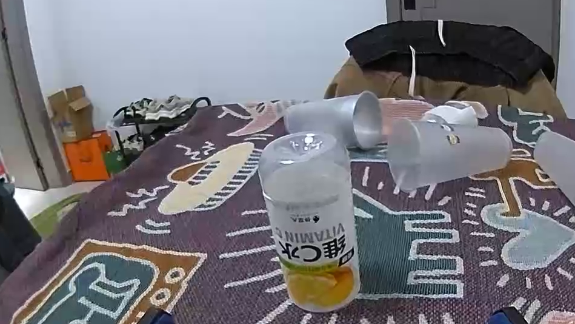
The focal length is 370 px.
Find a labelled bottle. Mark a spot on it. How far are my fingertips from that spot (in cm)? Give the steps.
Where the fingertips would meet: pixel (333, 307), depth ≈ 12.9 cm
Labelled bottle: pixel (305, 168), depth ≈ 23.3 cm
Ahead = object depth - fingertip depth = 23.3 - 12.9 = 10.4 cm
Right of the fingertips ≈ -1.6 cm
Down from the fingertips ≈ -5.8 cm
Total distance = sqrt(ahead^2 + right^2 + down^2) = sqrt(10.4^2 + (-1.6)^2 + (-5.8)^2) = 12.0 cm
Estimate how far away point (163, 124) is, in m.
2.004
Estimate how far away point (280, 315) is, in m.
0.292
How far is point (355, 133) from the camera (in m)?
0.526
